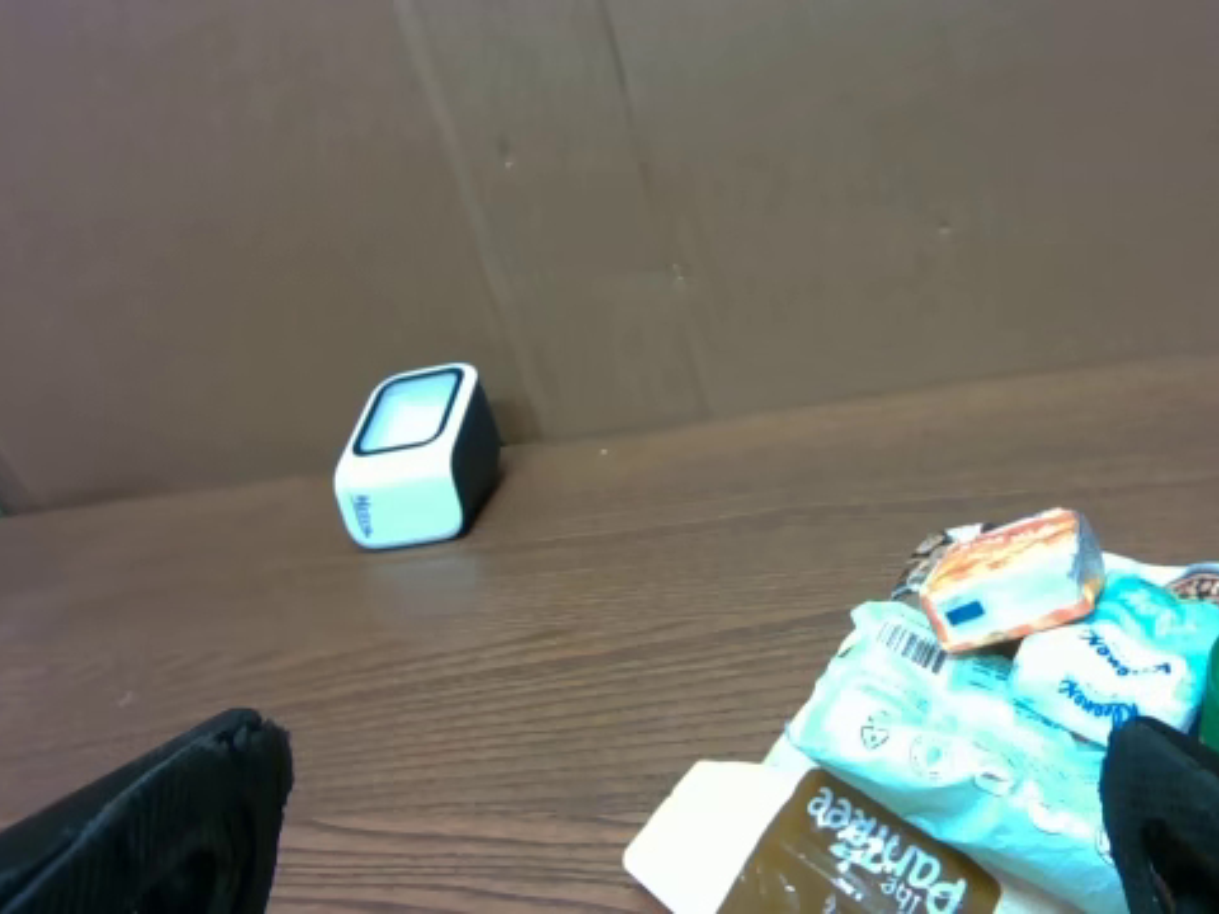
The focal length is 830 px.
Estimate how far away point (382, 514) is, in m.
0.565
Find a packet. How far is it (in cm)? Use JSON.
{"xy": [912, 724], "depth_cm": 24.7}
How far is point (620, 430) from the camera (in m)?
0.677
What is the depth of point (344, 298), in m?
0.684
